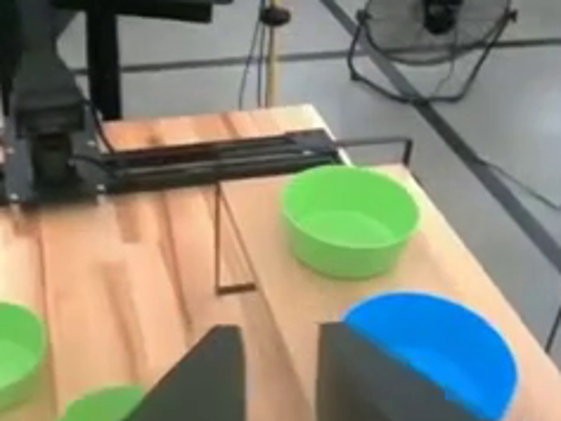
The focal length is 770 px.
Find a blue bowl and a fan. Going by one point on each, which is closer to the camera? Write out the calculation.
Blue bowl: pixel (436, 337), depth: about 55.6 cm
Fan: pixel (436, 15), depth: about 283.4 cm
Depths: 55.6 < 283.4
Closer to the camera: blue bowl
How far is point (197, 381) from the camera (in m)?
0.084
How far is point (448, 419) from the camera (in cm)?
7.6
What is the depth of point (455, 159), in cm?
259.3
